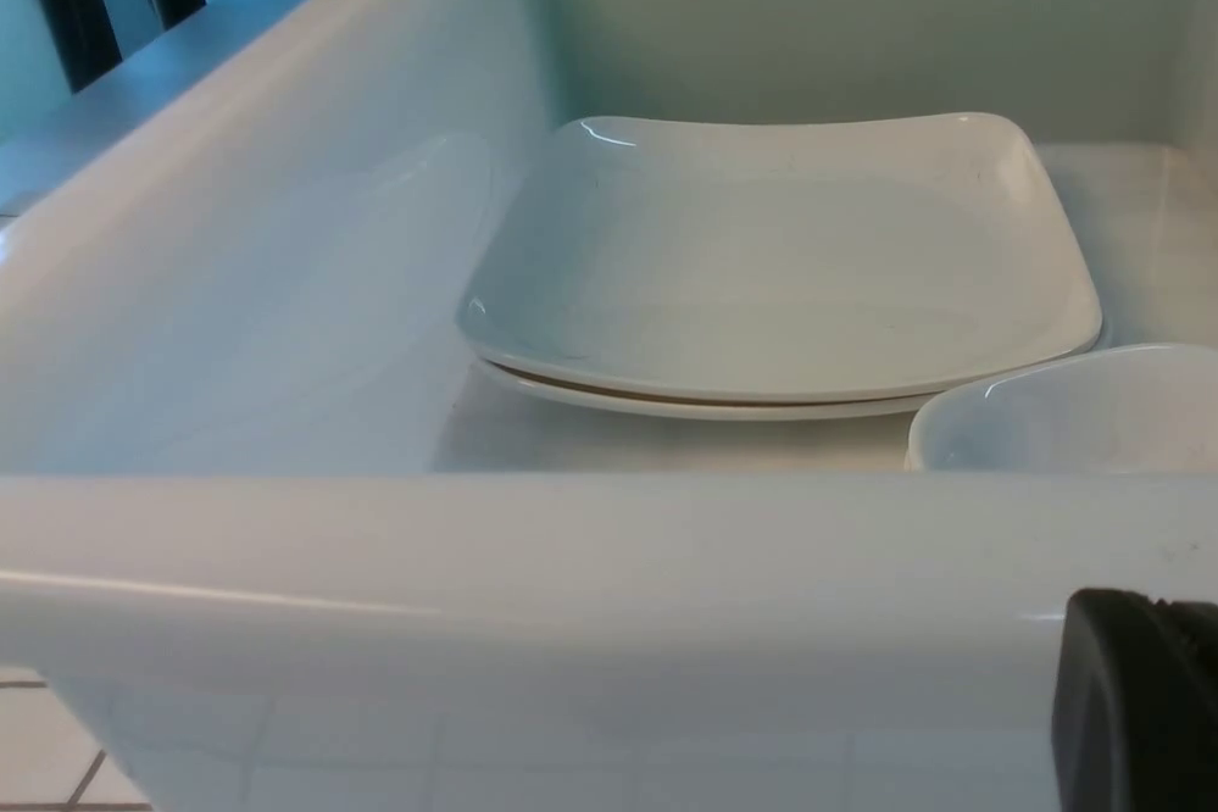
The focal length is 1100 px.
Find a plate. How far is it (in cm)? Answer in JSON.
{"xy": [779, 265], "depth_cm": 47.0}
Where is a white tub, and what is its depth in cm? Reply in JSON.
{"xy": [334, 627], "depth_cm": 12.5}
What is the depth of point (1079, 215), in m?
0.522
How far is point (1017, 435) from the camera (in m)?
0.306
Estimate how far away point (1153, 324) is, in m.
0.442
